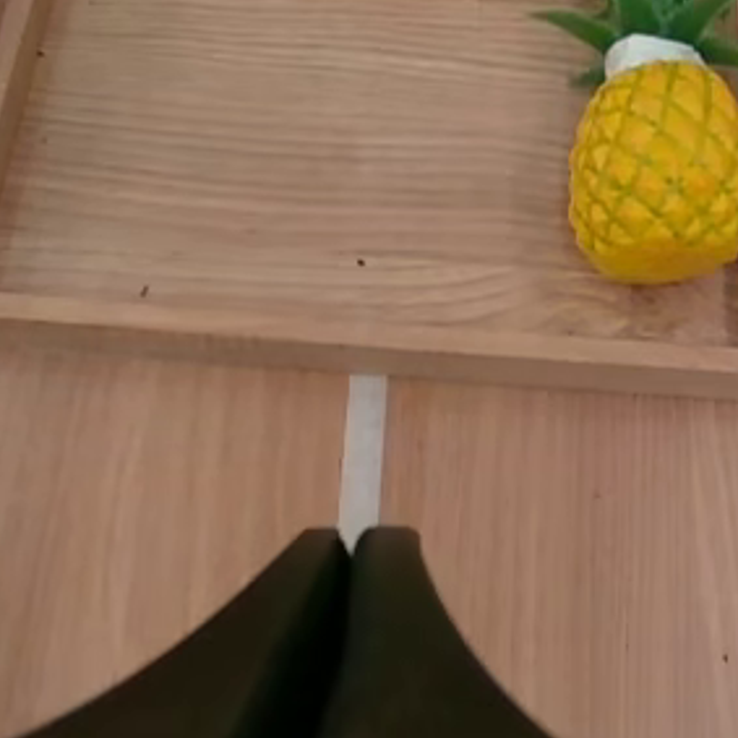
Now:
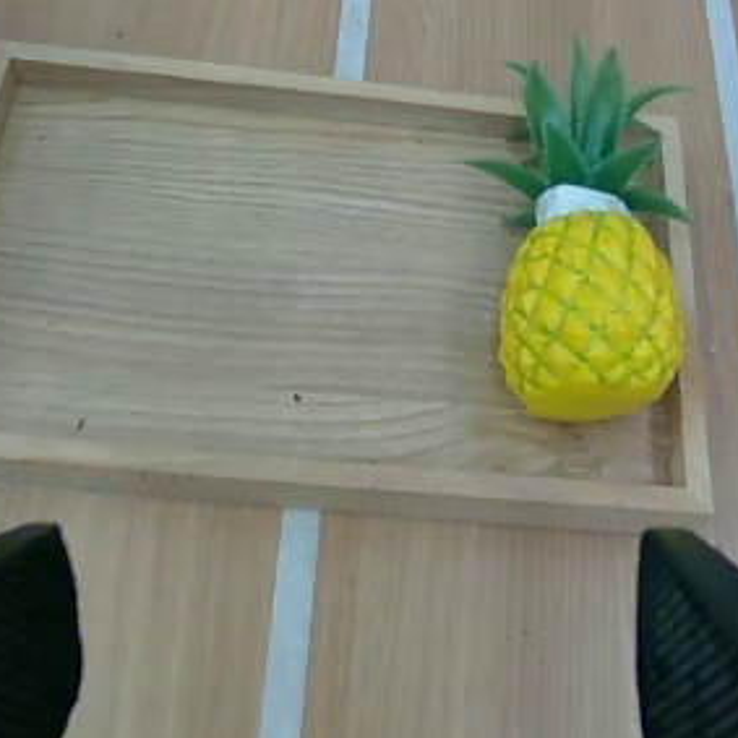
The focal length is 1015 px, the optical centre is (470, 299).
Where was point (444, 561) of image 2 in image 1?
[514, 425]
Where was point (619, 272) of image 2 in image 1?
[695, 123]
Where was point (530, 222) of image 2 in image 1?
[599, 78]
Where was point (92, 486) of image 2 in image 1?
[158, 352]
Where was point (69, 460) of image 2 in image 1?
[135, 324]
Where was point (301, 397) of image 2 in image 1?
[365, 262]
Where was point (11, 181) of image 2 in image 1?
[63, 47]
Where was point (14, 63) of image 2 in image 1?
out of view
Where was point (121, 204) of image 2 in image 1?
[175, 69]
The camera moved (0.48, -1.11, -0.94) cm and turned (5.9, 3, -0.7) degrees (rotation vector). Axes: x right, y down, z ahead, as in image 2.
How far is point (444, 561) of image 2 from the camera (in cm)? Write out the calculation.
In image 1: (514, 425)
Lens distortion: small
Without the rotation = (514, 425) rotated by (-5.9, -3, 0.7) degrees = (459, 533)
Parallax in y = 533 − 561 = -28 px
Pixels from centre = 533 − 299 = 234 px
Depth = (focal length × move down − pixels from centre × move ahead) ÷ parallax = (1015 × (-1.11) − 234 × (-0.94)) ÷ (-28) = (-1126.65 − (-219.96)) ÷ (-28) = -906.69 ÷ (-28) = 32.4 cm
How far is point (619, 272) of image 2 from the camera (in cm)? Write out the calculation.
In image 1: (695, 123)
Lens distortion: small
Without the rotation = (695, 123) rotated by (-5.9, -3, 0.7) degrees = (639, 233)
Parallax in y = 233 − 272 = -39 px
Pixels from centre = 233 − 299 = -66 px
Depth = (focal length × move down − pixels from centre × move ahead) ÷ parallax = (1015 × (-1.11) − (-66) × (-0.94)) ÷ (-39) = (-1126.65 − 62.04) ÷ (-39) = -1188.69 ÷ (-39) = 30.5 cm
